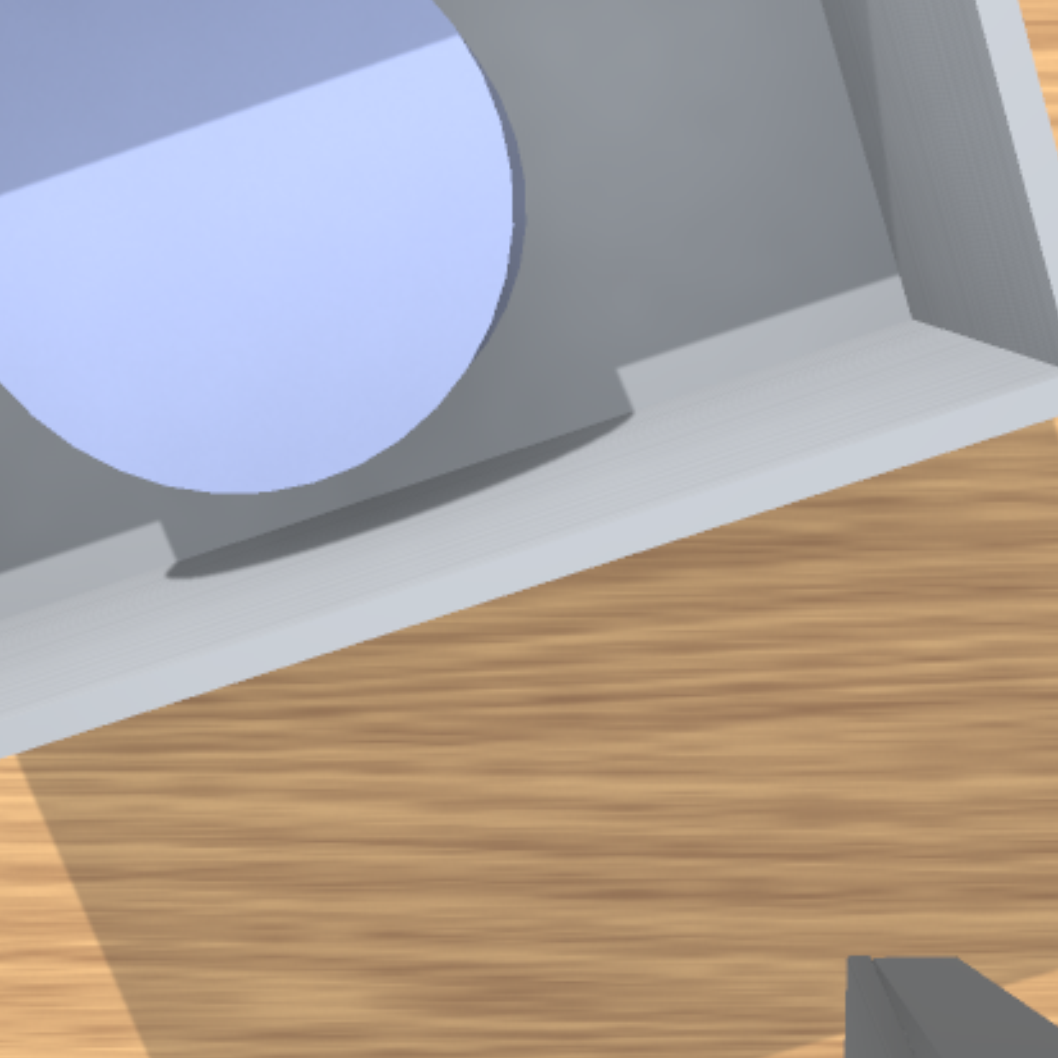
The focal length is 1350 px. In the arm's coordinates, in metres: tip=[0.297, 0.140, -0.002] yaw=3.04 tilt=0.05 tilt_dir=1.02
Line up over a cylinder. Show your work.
Cylinder: at (221, 193)
Going straight down, the gripper lands at: (439, 716)
Offset right in the picture ~ -0.016 m
Offset up in the picture ~ 0.066 m
Picture right, in the arm's axes = (cos(yaw), sin(yaw)) = (cos(3.04), sin(3.04)) = (-0.995, 0.101)
Picture up, in the arm's axes = (-sin(yaw), cos(yaw)) = (-0.101, -0.995)
Move = offset right * picture right + offset up * picture up = -0.016 * (-0.995, 0.101) + 0.066 * (-0.101, -0.995) = (0.009, -0.067) m
Goal = tip + move = (0.297, 0.140) + (0.009, -0.067) = (0.306, 0.073) m
Length of the move = sqrt(0.009**2 + (-0.067)**2) = 0.068 m
Lined up before moving (within 0.02 m)? 0.068 >= 0.02, so no
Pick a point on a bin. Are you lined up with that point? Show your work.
Bin: at (641, 377)
Going straight down, the gripper lands at: (439, 716)
Offset right in the picture ~ 0.027 m
Offset up in the picture ~ 0.045 m
Picture right, in the arm's axes = (cos(yaw), sin(yaw)) = (cos(3.04), sin(3.04)) = (-0.995, 0.101)
Picture up, in the arm's axes = (-sin(yaw), cos(yaw)) = (-0.101, -0.995)
Move = offset right * picture right + offset up * picture up = 0.027 * (-0.995, 0.101) + 0.045 * (-0.101, -0.995) = (-0.031, -0.042) m
Goal = tip + move = (0.297, 0.140) + (-0.031, -0.042) = (0.266, 0.098) m
Length of the move = sqrt((-0.031)**2 + (-0.042)**2) = 0.052 m
Lined up (within 0.02 m)? 0.052 >= 0.02, so no
